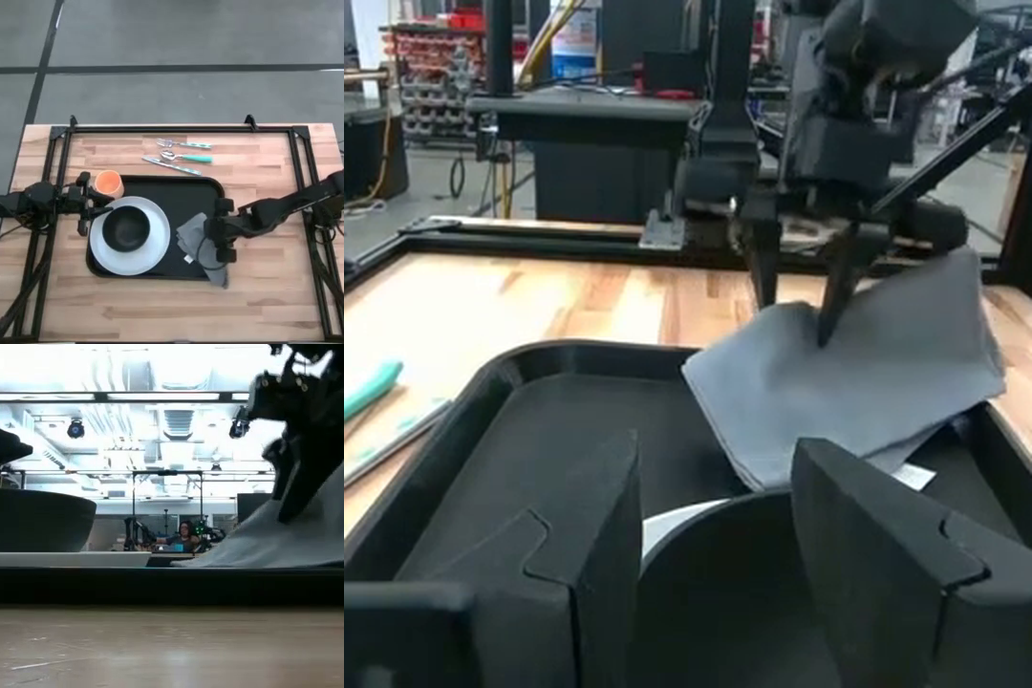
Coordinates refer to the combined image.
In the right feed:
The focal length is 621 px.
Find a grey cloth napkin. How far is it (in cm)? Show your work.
Location: (849, 373)
Edge pixels: (706, 417), (991, 329)
Size in the image = sqrt((991 - 706)^2 + (417 - 329)^2) = 298 px
Real size: about 19.6 cm
Distance = focal length * real size / size in the image = 621 * 19.6 / 298 = 40.8 cm
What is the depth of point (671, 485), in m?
0.38
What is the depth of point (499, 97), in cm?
110.0
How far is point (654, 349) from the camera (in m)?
0.50
